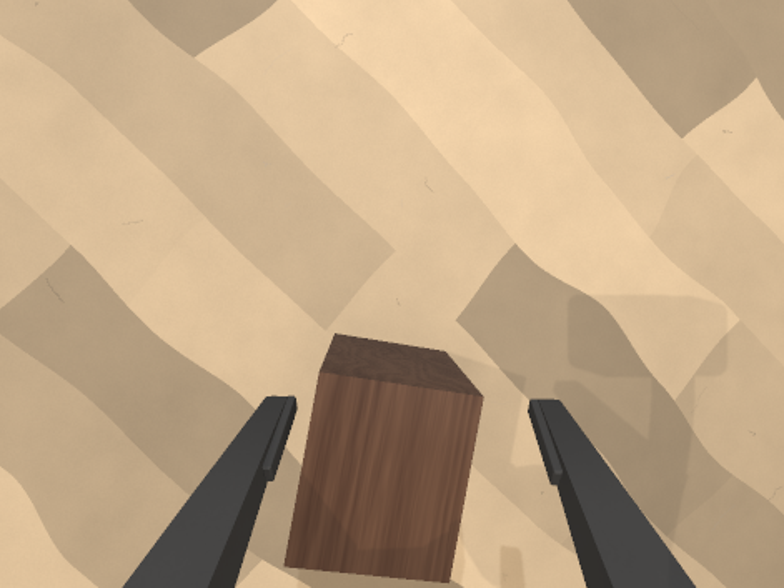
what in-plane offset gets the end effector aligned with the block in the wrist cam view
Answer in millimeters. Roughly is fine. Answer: Shift 8mm left and 6mm down.
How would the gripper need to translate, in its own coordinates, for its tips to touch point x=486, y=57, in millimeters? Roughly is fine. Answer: Roughly 31mm right, 96mm up and 106mm forward.
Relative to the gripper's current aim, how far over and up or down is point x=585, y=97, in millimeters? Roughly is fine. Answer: Roughly 76mm right and 80mm up.
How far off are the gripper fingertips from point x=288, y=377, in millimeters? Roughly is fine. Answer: It measures 67mm.
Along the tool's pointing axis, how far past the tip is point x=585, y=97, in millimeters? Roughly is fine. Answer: About 104mm.
